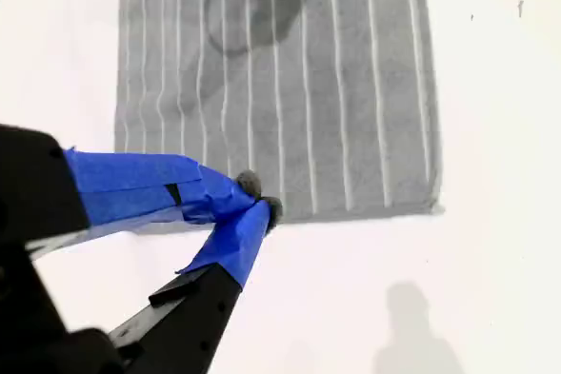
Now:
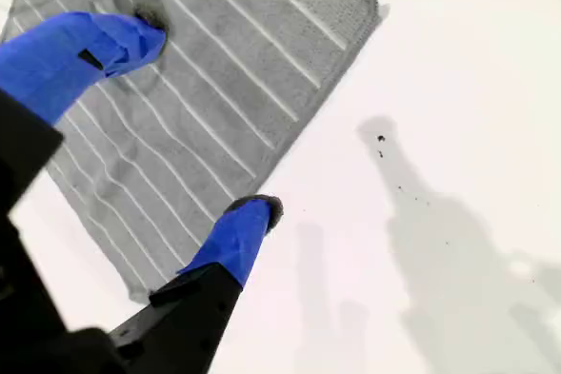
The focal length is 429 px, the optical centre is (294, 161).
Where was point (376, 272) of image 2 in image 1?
[352, 264]
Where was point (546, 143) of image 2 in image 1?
[551, 204]
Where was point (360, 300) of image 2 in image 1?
[327, 283]
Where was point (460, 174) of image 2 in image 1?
[463, 204]
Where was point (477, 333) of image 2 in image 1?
[419, 352]
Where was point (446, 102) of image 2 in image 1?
[477, 136]
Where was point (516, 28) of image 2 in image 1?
out of view
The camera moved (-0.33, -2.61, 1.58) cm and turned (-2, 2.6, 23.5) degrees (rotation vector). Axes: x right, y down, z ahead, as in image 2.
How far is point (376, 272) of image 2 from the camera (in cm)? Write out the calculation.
In image 1: (352, 264)
Lens distortion: small
Without the rotation = (352, 264) rotated by (2, -2.6, -23.5) degrees = (365, 221)
Shift in y = 221 - 272 = -51 px
Pixels from centre = 221 - 161 = 60 px
Depth = (focal length * move down - pixels from centre * move ahead) / shift = (429 * (-2.61) - 60 * 1.58) / (-51) = (-1119.69 - 94.8) / (-51) = -1214.49 / (-51) = 23.8 cm
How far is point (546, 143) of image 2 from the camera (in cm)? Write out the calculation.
In image 1: (551, 204)
Lens distortion: small
Without the rotation = (551, 204) rotated by (2, -2.6, -23.5) degrees = (519, 89)
Shift in y = 89 - 143 = -54 px
Pixels from centre = 89 - 161 = -72 px
Depth = (focal length * move down - pixels from centre * move ahead) / shift = (429 * (-2.61) - (-72) * 1.58) / (-54) = (-1119.69 - (-113.76)) / (-54) = -1005.93 / (-54) = 18.6 cm
